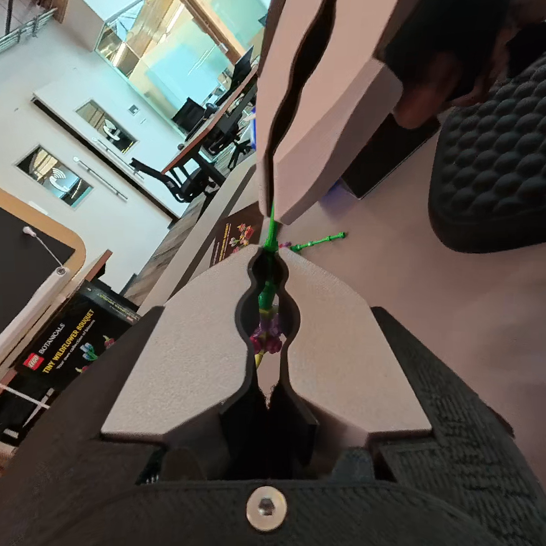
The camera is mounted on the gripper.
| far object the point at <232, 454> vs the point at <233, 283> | the point at <233, 283> |
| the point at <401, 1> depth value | 8.5 cm |
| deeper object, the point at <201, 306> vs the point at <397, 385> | the point at <201, 306> |
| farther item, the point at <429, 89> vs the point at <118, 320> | the point at <118, 320> |
